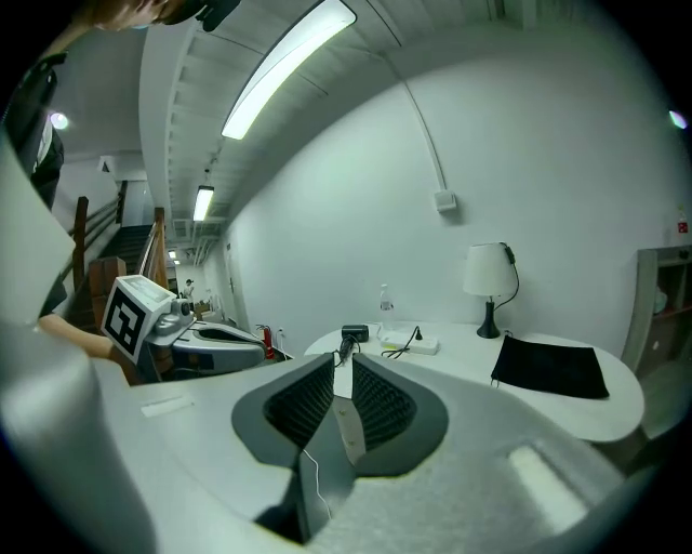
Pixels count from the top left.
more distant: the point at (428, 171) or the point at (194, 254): the point at (194, 254)
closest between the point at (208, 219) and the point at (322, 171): the point at (322, 171)
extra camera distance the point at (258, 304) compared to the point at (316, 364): 208.5 cm
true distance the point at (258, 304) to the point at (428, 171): 241.2 cm
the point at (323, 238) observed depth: 116.7 cm
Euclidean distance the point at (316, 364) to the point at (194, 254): 637.5 cm
